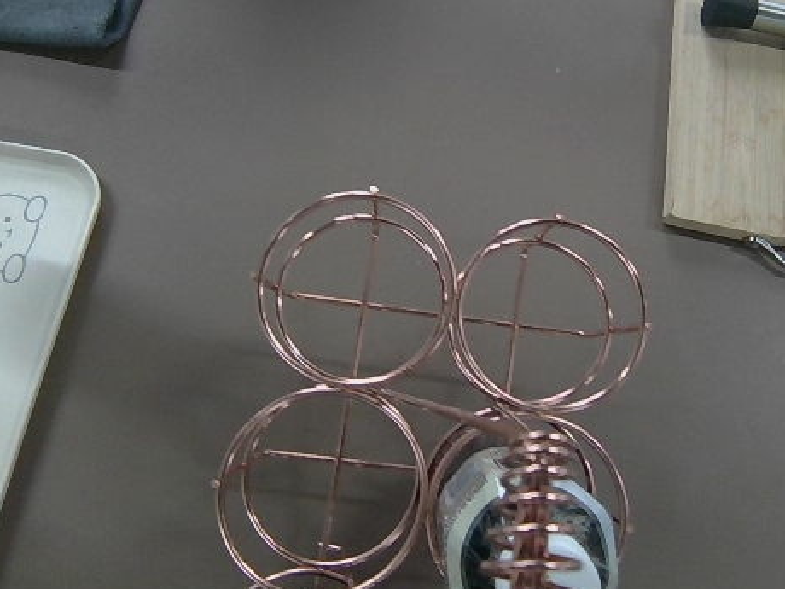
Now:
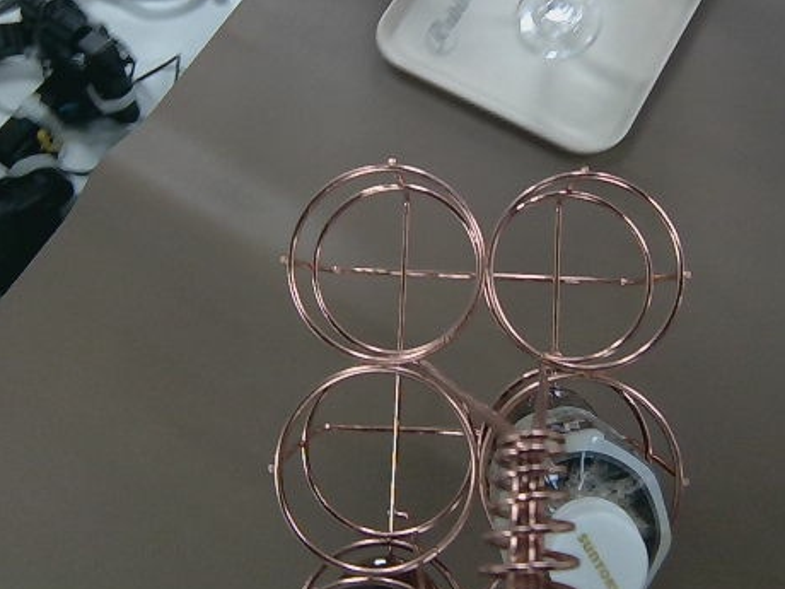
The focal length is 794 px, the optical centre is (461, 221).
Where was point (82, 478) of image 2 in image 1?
out of view
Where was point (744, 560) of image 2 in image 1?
out of view
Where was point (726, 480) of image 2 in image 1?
out of view
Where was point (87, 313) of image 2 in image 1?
out of view
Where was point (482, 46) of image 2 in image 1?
out of view
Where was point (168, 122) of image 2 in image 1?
out of view
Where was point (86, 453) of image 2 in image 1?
out of view
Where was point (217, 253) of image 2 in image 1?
out of view
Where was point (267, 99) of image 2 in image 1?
out of view
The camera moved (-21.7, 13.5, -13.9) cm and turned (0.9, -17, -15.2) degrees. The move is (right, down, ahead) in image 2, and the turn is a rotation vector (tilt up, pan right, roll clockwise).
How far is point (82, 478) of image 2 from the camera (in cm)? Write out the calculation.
In image 1: out of view, so can't triangulate
Estimated depth ≈ 57.1 cm
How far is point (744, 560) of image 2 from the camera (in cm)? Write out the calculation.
In image 1: out of view, so can't triangulate
Estimated depth ≈ 53.7 cm
